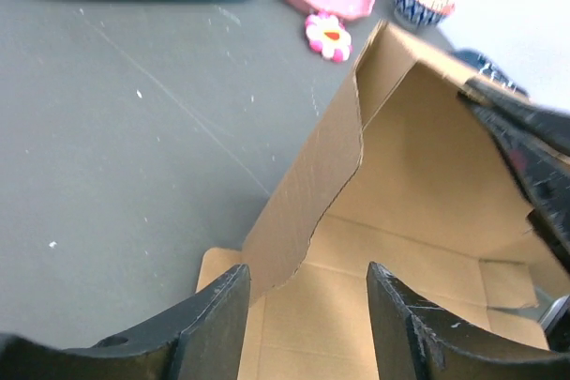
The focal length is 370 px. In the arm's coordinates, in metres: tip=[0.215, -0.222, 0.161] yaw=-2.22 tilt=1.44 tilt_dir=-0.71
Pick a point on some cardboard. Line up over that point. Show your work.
Cardboard: pixel (398, 183)
Spot straight below the gripper: (224, 350)
Gap right in the image ≈ 0.118 m
Gap up in the image ≈ 0.136 m
Image right, in the arm's axes = (cos(yaw), sin(yaw)) = (cos(-2.22), sin(-2.22)) = (-0.605, -0.797)
Image up, in the arm's axes = (-sin(yaw), cos(yaw)) = (0.797, -0.605)
Move = gap right * image right + gap up * image up = 0.118 * (-0.605, -0.797) + 0.136 * (0.797, -0.605) = (0.037, -0.176) m
Target = tip + move = (0.215, -0.222) + (0.037, -0.176) = (0.252, -0.398) m
Length of the move = sqrt(0.037^2 + (-0.176)^2) = 0.180 m
Already lined up (within 0.02 m)? 0.180 >= 0.02, so no
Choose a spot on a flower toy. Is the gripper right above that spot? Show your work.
Flower toy: pixel (330, 39)
Spot straight below the gripper: (224, 350)
Gap right in the image ≈ 0.084 m
Gap up in the image ≈ 0.399 m
Image right, in the arm's axes = (cos(yaw), sin(yaw)) = (cos(-2.22), sin(-2.22)) = (-0.605, -0.797)
Image up, in the arm's axes = (-sin(yaw), cos(yaw)) = (0.797, -0.605)
Move = gap right * image right + gap up * image up = 0.084 * (-0.605, -0.797) + 0.399 * (0.797, -0.605) = (0.267, -0.308) m
Target = tip + move = (0.215, -0.222) + (0.267, -0.308) = (0.482, -0.530) m
Length of the move = sqrt(0.267^2 + (-0.308)^2) = 0.408 m
Lined up (within 0.02 m)? 0.408 >= 0.02, so no
